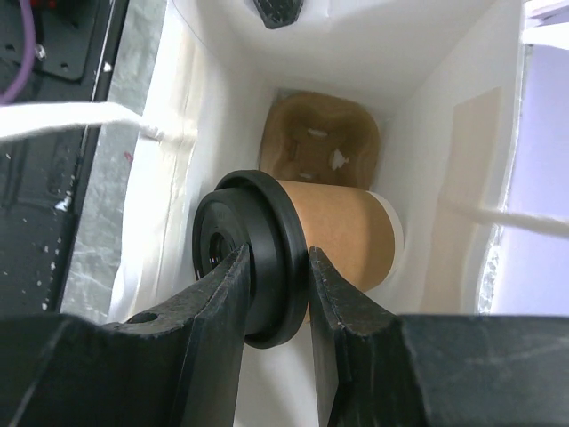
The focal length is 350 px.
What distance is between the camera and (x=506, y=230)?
0.694 meters

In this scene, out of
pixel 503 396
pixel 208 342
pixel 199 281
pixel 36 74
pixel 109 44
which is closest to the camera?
pixel 503 396

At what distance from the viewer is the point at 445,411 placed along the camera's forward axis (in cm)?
2.8

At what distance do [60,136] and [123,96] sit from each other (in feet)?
0.232

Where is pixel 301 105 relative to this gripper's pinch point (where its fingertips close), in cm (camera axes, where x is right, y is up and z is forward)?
(1.3, 10.0, 11.9)

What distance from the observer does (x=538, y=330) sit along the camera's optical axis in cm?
3.2

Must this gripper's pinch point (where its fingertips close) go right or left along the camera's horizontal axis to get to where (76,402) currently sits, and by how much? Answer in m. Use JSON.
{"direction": "left", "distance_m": 0.016}

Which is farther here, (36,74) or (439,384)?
(36,74)

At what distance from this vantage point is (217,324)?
80 millimetres

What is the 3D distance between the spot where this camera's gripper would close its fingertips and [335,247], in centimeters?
2.9

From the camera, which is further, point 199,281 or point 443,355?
point 199,281

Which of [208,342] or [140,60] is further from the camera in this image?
[140,60]

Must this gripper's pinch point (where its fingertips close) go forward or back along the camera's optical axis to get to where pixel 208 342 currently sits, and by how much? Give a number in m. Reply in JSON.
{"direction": "back", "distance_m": 0.078}

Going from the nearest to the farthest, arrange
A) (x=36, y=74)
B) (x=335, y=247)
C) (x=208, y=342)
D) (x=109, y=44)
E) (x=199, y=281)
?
(x=208, y=342) < (x=199, y=281) < (x=335, y=247) < (x=36, y=74) < (x=109, y=44)

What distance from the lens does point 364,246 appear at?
0.175m

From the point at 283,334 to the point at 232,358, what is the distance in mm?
52

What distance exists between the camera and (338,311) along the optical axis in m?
0.079

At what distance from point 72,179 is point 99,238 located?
2.47 inches

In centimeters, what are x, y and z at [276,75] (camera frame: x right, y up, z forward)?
(-1.0, 9.6, 24.6)

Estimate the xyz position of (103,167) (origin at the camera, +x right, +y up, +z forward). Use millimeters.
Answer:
(-187, 44, 346)

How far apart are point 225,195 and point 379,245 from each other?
0.084 m

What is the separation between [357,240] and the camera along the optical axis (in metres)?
0.172

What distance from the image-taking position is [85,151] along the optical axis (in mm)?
337

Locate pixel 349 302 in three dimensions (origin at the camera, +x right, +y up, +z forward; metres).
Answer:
(0.015, -0.022, 0.087)

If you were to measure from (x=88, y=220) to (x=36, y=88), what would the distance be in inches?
5.02

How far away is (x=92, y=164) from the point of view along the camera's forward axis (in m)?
0.341

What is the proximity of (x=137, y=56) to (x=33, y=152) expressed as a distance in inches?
5.39
